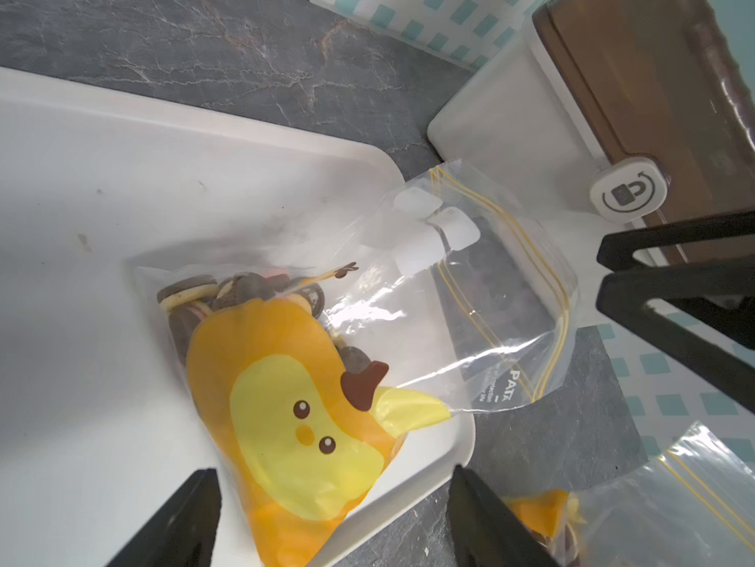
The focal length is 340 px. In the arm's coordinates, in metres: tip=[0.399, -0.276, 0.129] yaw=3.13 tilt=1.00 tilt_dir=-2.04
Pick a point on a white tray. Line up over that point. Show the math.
White tray: at (23, 433)
Going straight down, the gripper lands at: (231, 471)
Offset right in the image ≈ -0.081 m
Offset up in the image ≈ 0.015 m
Image right, in the arm's axes = (cos(yaw), sin(yaw)) = (cos(3.13), sin(3.13)) = (-1.000, 0.012)
Image up, in the arm's axes = (-sin(yaw), cos(yaw)) = (-0.012, -1.000)
Move = offset right · image right + offset up · image up = -0.081 · (-1.000, 0.012) + 0.015 · (-0.012, -1.000) = (0.081, -0.016) m
Target = tip + move = (0.399, -0.276) + (0.081, -0.016) = (0.480, -0.292) m
Length of the move = √(0.081² + (-0.016)²) = 0.083 m
Already lined up (within 0.02 m)? 0.083 ≥ 0.02, so no
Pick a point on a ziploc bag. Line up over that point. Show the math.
Ziploc bag: at (690, 545)
Going straight down, the gripper lands at: (231, 471)
Offset right in the image ≈ 0.243 m
Offset up in the image ≈ -0.041 m
Image right, in the arm's axes = (cos(yaw), sin(yaw)) = (cos(3.13), sin(3.13)) = (-1.000, 0.012)
Image up, in the arm's axes = (-sin(yaw), cos(yaw)) = (-0.012, -1.000)
Move = offset right · image right + offset up · image up = 0.243 · (-1.000, 0.012) + (-0.041) · (-0.012, -1.000) = (-0.243, 0.044) m
Target = tip + move = (0.399, -0.276) + (-0.243, 0.044) = (0.156, -0.232) m
Length of the move = √((-0.243)² + 0.044²) = 0.247 m
Already lined up (within 0.02 m)? 0.247 ≥ 0.02, so no
